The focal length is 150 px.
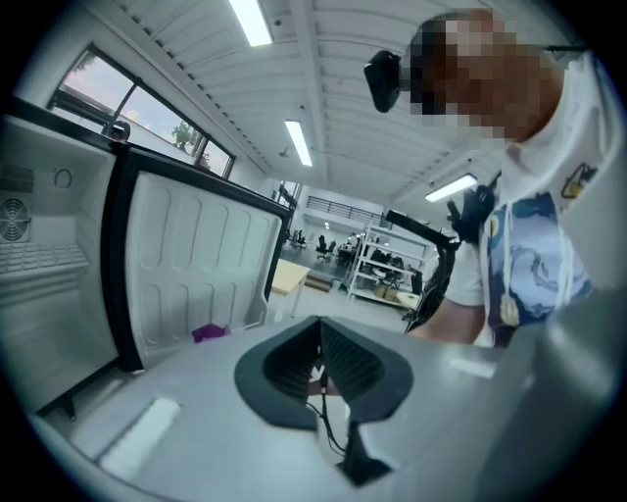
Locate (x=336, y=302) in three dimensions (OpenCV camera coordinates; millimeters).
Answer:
(468, 1215, 3028)

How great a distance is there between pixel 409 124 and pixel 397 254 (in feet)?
9.430

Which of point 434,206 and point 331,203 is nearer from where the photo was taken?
point 434,206

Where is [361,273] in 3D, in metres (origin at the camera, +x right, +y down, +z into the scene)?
(1.124, 0.647, 3.386)

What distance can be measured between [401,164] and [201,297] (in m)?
2.901

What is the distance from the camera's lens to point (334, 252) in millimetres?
4491

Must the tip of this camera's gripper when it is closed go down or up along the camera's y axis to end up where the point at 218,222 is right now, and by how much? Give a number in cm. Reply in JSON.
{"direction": "up", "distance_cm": 9.9}

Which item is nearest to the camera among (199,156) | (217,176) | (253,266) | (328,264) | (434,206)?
(217,176)

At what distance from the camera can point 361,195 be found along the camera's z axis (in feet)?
11.862

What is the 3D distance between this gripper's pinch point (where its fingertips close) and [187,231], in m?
0.262

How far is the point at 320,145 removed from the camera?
2.075 metres

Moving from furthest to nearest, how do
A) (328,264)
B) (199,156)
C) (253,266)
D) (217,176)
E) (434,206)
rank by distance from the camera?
1. (328,264)
2. (434,206)
3. (199,156)
4. (253,266)
5. (217,176)

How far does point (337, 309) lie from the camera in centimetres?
276.1

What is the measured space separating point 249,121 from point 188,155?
120.1 cm

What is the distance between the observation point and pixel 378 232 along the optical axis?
339.3 centimetres

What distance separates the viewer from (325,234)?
4531mm

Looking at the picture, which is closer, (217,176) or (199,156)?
(217,176)

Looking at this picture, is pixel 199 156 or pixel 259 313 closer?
pixel 259 313

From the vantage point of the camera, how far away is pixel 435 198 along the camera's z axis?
209.4 cm

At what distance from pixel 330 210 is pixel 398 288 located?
2910 millimetres

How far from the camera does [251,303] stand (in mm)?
366

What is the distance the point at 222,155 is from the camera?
8.372ft

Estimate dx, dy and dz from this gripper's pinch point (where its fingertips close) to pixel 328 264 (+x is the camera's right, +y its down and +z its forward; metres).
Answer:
(0.405, 0.488, 4.196)

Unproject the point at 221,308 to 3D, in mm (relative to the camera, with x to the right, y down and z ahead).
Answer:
(-217, 147, 298)

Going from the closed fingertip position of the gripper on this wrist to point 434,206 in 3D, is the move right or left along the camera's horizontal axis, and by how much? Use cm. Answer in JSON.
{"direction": "right", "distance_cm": 272.9}

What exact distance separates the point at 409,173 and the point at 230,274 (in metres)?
3.042

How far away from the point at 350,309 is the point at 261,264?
9.592 feet
